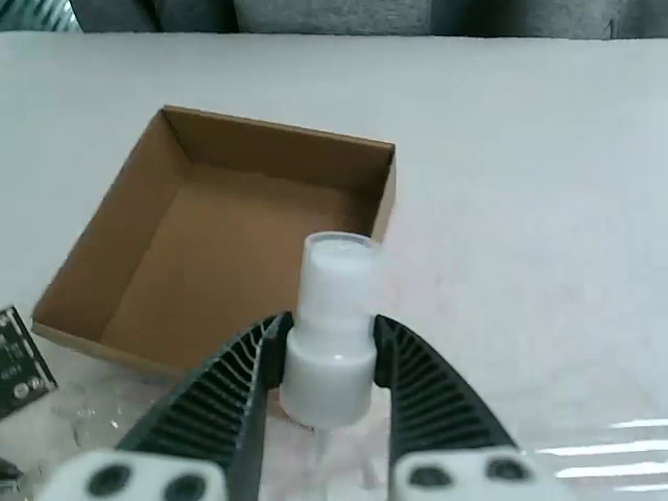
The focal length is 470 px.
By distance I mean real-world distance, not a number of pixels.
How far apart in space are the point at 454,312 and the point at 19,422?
0.836 ft

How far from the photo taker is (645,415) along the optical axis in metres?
0.239

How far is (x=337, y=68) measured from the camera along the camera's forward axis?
0.374 meters

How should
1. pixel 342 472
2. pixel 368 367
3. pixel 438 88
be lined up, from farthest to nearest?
1. pixel 438 88
2. pixel 342 472
3. pixel 368 367

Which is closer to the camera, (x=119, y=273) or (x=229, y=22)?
(x=119, y=273)

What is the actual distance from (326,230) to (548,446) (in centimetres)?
17.2

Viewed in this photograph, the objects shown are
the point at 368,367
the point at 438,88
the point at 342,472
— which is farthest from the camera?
the point at 438,88

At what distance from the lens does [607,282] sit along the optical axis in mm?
272

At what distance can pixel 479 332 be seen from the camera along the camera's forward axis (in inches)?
10.40

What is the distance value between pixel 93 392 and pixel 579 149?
338 mm

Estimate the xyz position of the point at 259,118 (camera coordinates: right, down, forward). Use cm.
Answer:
(-6.2, -10.0, 35.5)

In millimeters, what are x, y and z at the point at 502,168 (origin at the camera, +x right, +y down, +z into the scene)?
(107, -55, 313)

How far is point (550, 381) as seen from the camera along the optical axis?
249 mm

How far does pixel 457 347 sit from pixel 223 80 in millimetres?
274

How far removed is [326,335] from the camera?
120 mm

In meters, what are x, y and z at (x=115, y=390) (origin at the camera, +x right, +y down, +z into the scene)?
(-0.128, 0.079, 0.267)

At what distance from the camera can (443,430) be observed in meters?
0.088

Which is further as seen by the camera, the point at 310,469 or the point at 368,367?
the point at 310,469

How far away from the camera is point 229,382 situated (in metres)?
0.101

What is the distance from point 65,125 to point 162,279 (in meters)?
0.174

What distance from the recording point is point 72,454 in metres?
0.255

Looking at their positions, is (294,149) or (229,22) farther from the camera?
(229,22)

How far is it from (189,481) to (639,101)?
0.372 m
